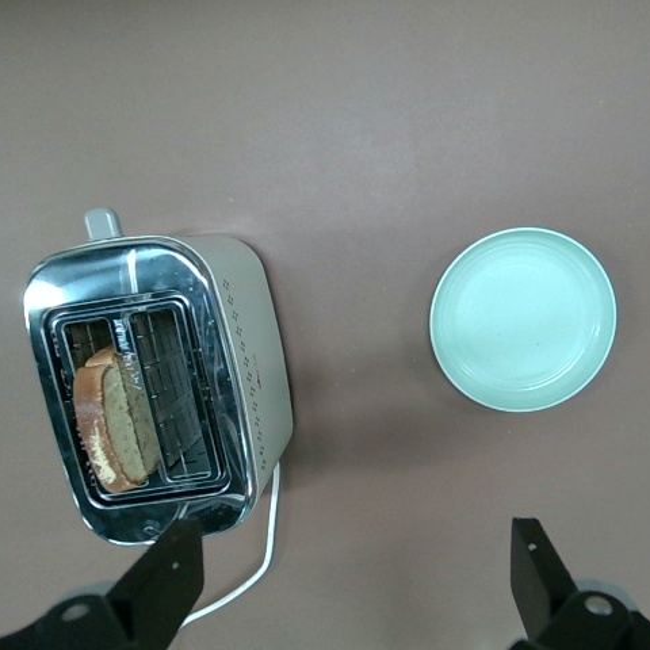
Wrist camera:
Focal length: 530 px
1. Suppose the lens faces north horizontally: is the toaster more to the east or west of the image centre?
west
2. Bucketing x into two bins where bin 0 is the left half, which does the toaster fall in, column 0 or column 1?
column 0
